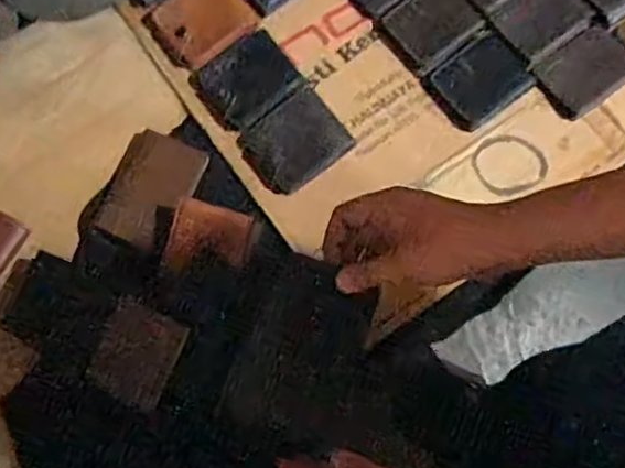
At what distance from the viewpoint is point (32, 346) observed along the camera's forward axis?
0.829 metres

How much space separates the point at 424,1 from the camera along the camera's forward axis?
891 mm

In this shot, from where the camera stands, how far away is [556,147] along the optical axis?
33.66 inches

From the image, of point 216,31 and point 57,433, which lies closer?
point 57,433

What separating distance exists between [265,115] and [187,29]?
148 mm

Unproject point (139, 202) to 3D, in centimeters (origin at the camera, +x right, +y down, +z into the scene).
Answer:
(-21.0, -3.9, 85.9)

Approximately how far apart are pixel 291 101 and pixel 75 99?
0.292 meters

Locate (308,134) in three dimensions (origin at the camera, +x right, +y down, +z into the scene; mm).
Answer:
(-5, -123, 870)

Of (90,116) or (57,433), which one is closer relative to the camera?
(57,433)

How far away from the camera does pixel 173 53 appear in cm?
89.9

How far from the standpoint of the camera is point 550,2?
0.887 m

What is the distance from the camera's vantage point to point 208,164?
864mm

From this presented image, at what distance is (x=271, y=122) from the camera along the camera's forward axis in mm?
872

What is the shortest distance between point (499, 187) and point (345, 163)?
18.9 cm

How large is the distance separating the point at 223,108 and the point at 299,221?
17.4 centimetres

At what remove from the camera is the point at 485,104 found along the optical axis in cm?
86.8

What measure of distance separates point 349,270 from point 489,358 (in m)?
0.956

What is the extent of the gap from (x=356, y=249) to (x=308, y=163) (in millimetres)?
332

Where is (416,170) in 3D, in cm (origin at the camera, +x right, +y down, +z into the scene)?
(12.7, -7.9, 86.0)

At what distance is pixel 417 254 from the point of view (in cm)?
52.9

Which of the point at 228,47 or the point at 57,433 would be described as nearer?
the point at 57,433
